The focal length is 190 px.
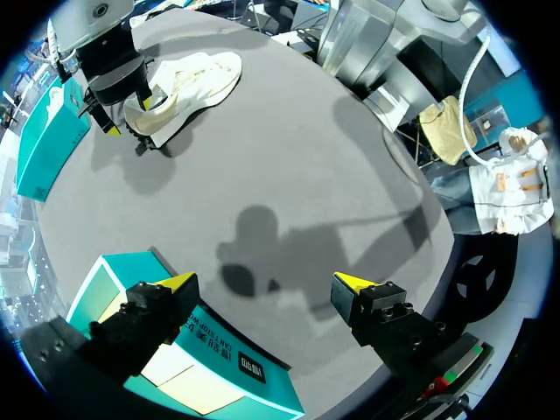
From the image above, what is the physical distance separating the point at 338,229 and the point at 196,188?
27.5 centimetres

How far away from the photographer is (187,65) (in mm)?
224

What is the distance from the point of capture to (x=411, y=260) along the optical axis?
1.193ft

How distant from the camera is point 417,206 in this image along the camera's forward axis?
1.274ft

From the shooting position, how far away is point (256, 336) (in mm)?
287

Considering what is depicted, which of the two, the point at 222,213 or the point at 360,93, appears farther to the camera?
the point at 360,93

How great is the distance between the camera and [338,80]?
1.337ft

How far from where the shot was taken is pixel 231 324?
284mm

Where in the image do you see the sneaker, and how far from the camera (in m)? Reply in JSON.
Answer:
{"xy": [189, 82], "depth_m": 0.250}

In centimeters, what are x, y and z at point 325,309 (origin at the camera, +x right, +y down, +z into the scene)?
(10.1, 19.5, 31.5)

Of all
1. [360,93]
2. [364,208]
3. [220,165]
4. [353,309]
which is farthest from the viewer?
[360,93]

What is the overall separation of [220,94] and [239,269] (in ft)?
1.16

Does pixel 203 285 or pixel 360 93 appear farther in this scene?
pixel 360 93

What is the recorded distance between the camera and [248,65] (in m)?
0.37

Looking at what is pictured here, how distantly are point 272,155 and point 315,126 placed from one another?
0.12 metres

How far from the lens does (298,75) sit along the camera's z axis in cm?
38.8

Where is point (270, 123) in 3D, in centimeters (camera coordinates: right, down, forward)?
(-0.7, -17.6, 35.2)

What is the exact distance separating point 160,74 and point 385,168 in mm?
531
